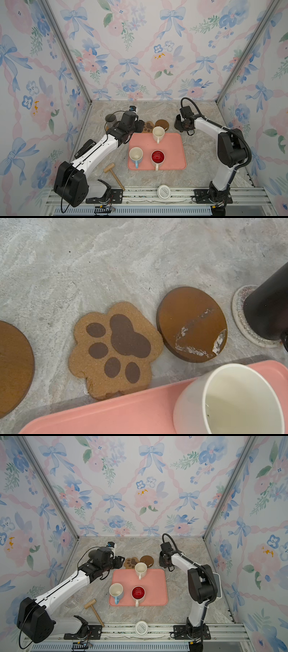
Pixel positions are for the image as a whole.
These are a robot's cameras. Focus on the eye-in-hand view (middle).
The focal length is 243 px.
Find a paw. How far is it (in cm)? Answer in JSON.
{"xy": [115, 350], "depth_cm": 30.5}
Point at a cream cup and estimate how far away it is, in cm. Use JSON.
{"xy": [230, 414], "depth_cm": 27.0}
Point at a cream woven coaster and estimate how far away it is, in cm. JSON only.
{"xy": [241, 305], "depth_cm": 37.9}
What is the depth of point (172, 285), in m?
0.373
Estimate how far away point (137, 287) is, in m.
0.355
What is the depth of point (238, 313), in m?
0.371
